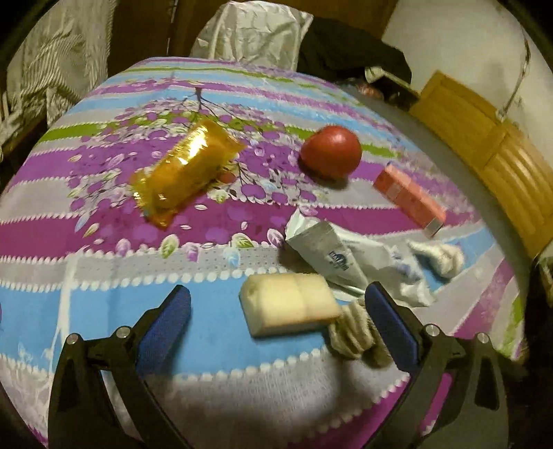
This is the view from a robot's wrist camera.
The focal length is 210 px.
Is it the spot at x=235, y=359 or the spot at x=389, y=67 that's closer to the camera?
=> the spot at x=235, y=359
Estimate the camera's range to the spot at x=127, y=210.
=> 0.145m
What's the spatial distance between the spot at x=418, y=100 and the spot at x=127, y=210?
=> 1.943m
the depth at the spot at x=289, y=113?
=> 0.396m
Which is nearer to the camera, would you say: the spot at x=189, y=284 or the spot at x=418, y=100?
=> the spot at x=189, y=284
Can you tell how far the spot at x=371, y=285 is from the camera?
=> 0.103m
